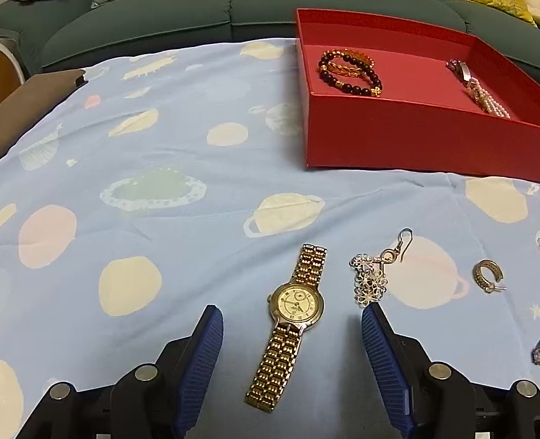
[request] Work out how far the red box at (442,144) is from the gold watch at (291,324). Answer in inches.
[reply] 5.3 inches
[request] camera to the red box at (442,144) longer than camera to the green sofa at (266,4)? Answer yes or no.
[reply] no
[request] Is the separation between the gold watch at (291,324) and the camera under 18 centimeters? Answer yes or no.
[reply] yes
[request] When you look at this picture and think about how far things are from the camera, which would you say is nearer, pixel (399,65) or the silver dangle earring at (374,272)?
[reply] the silver dangle earring at (374,272)
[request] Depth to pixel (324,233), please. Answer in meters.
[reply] 0.155 meters
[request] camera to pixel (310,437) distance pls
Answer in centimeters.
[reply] 9.4 centimeters
